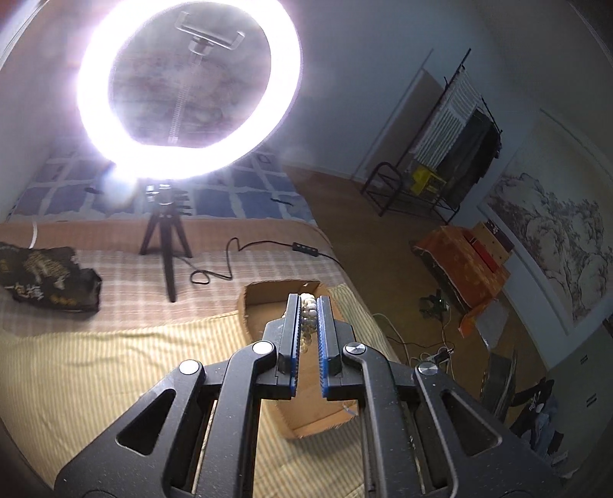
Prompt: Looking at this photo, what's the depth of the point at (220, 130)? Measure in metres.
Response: 0.252

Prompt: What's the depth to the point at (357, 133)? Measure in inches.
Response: 74.0

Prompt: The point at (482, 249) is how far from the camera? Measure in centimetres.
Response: 149.8

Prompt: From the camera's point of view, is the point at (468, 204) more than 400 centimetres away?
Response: No

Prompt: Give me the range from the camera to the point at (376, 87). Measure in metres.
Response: 1.565

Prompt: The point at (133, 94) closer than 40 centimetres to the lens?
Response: Yes

